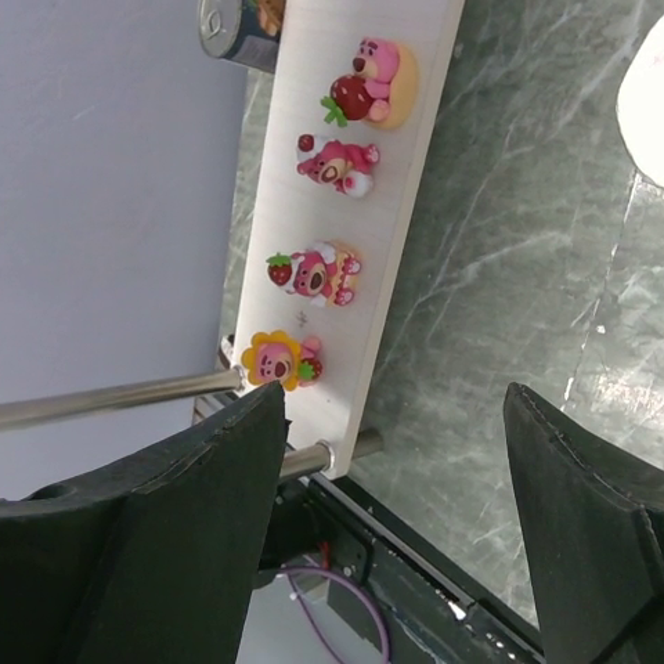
Prompt: What distance is the little red toy at pixel [334, 162] from the camera at? Measure in millimetres.
Response: Looks like 409mm.

Prompt: Okay, and how long is the little red toy at pixel [334, 162]? Measure in millimetres.
Response: Looks like 57mm.

Prompt: Tell me if the little red toy at pixel [334, 162] would slide into a 10mm opening without touching the sides. (Y/N)
Response: N

